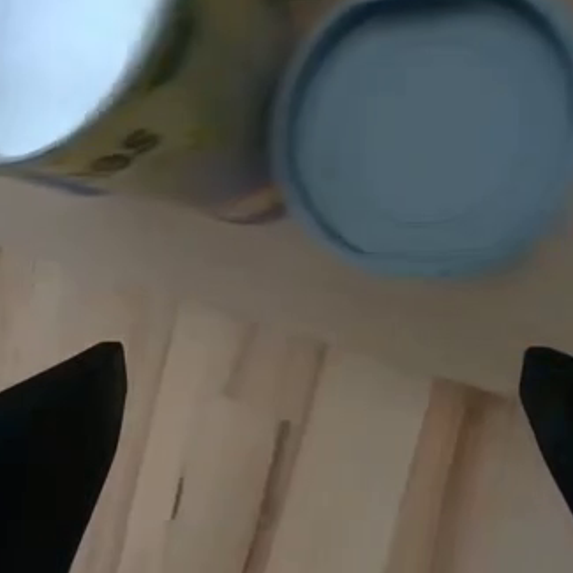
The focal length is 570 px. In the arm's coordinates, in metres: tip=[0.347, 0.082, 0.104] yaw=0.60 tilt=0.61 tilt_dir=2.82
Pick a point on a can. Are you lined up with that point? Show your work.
Can: pixel (89, 89)
Spot straight below the gripper: (407, 367)
Gap right in the image ≈ -0.030 m
Gap up in the image ≈ 0.048 m
Image right, in the arm's axes = (cos(yaw), sin(yaw)) = (cos(0.60), sin(0.60)) = (0.825, 0.565)
Image up, in the arm's axes = (-sin(yaw), cos(yaw)) = (-0.565, 0.825)
Move = gap right × image right + gap up × image up = -0.030 × (0.825, 0.565) + 0.048 × (-0.565, 0.825) = (-0.052, 0.023) m
Goal = tip + move = (0.347, 0.082) + (-0.052, 0.023) = (0.295, 0.105) m
Distance to move = √((-0.052)² + 0.023²) = 0.057 m
Lined up (within 0.02 m)? 0.057 ≥ 0.02, so no
